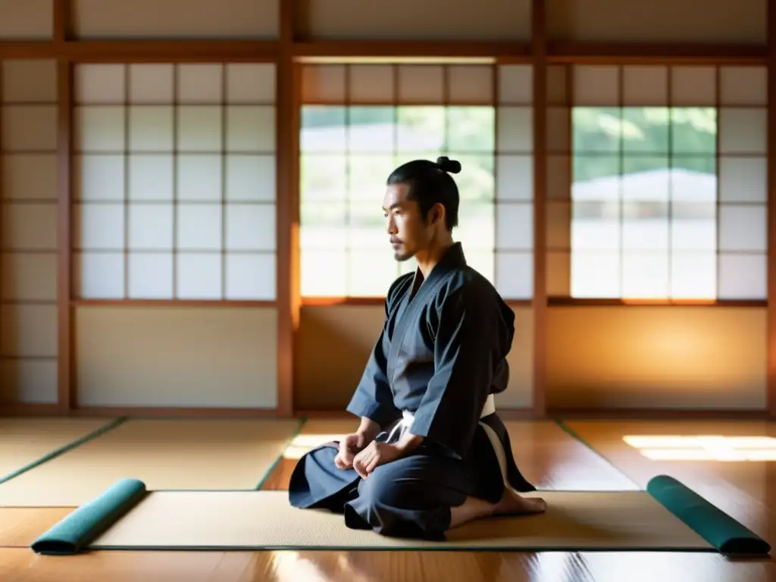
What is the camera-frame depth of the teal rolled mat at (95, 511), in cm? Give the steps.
Edge pixels: (42, 554), (140, 480)
Physical span across the view ~ 37.2 cm
Span in pixels = sqrt((140 - 42)**2 + (554 - 480)**2) = 123 px
Focal length ~ 880 px
Depth = focal length * physical span / span in pixels = 880 * 37.2 / 123 = 266.1 cm
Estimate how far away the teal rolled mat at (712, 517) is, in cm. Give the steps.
Edge pixels: (651, 478), (765, 555)
Physical span across the view ~ 42.3 cm
Span in pixels = sqrt((765 - 651)**2 + (555 - 478)**2) = 138 px
Depth = focal length * physical span / span in pixels = 880 * 42.3 / 138 = 269.7 cm
